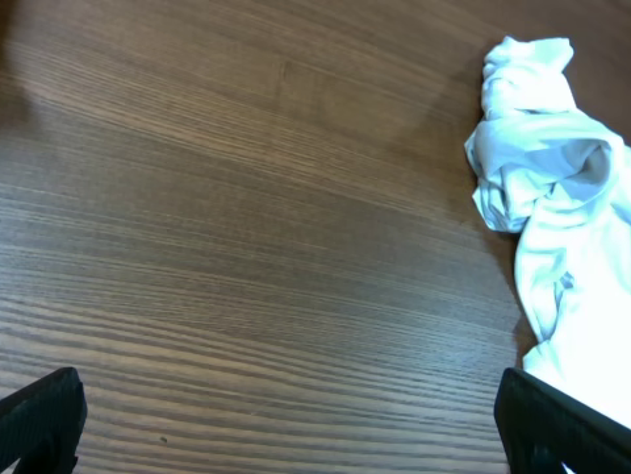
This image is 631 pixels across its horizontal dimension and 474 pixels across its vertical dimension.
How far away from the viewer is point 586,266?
414 millimetres

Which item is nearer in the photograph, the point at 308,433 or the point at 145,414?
the point at 145,414

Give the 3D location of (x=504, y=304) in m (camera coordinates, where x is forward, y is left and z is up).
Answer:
(0.377, -0.163, -0.059)

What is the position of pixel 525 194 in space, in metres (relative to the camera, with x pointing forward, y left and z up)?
(0.386, -0.185, 0.038)

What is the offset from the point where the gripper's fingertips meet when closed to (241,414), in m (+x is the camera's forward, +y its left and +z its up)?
(0.172, 0.041, -0.078)

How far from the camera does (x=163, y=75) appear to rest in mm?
299

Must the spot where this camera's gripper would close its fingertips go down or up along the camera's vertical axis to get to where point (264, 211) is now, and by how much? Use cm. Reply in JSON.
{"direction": "up", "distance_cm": 5.2}

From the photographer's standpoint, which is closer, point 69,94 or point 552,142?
point 69,94

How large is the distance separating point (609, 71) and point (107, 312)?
61.1 centimetres

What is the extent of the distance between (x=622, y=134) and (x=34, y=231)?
0.60 metres

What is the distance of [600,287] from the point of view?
416 millimetres

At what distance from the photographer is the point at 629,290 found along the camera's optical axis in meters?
0.44

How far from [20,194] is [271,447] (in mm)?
219

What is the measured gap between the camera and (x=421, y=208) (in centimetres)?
36.5

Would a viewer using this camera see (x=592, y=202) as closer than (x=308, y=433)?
No

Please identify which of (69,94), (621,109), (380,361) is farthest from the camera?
(621,109)

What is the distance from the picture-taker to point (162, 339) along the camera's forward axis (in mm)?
258

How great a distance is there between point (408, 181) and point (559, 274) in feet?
0.53

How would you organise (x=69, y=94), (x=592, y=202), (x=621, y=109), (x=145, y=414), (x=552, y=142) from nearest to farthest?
(x=145, y=414)
(x=69, y=94)
(x=552, y=142)
(x=592, y=202)
(x=621, y=109)

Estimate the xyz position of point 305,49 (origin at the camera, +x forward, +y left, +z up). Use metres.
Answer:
(0.356, 0.009, 0.157)

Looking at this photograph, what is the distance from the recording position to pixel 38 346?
230 millimetres

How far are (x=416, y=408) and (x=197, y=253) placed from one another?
0.639 feet

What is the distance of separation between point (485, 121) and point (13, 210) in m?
0.37

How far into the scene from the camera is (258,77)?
330 millimetres

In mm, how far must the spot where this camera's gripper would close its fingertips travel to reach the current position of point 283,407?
200

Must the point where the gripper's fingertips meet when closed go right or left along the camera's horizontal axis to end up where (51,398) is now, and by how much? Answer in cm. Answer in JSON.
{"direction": "left", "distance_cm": 4.6}

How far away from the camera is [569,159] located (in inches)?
14.87
